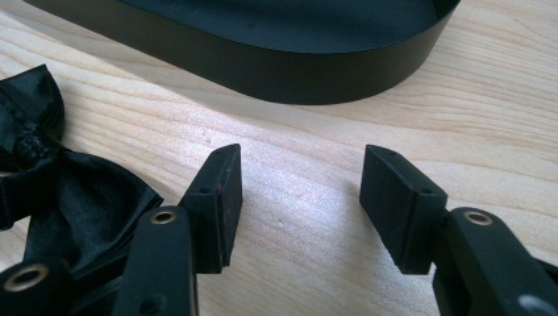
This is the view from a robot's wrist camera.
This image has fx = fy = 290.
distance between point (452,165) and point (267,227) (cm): 8.0
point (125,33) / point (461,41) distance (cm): 17.7
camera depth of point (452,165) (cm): 11.7
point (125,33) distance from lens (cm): 14.3
